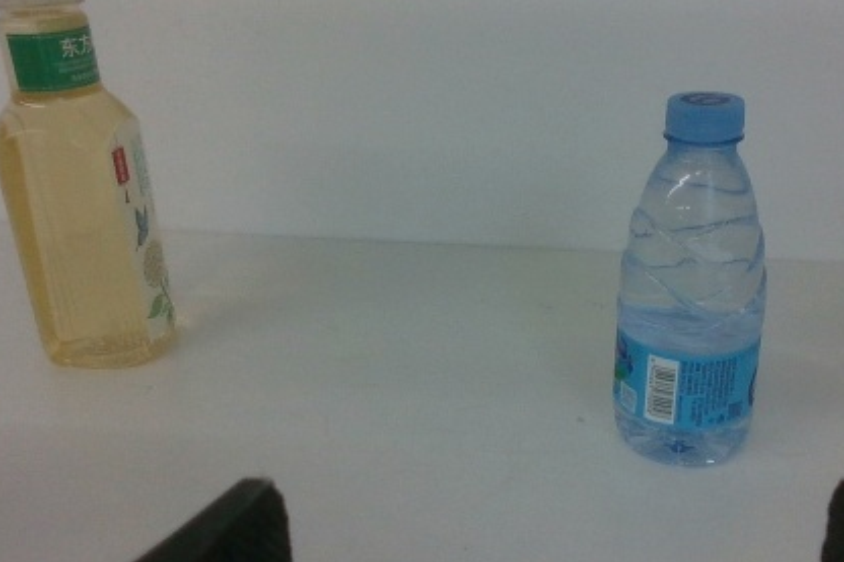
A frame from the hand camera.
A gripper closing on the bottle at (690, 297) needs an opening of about 6.2 cm.
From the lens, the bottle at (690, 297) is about 38.3 cm away.
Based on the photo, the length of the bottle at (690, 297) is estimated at 16.2 cm.
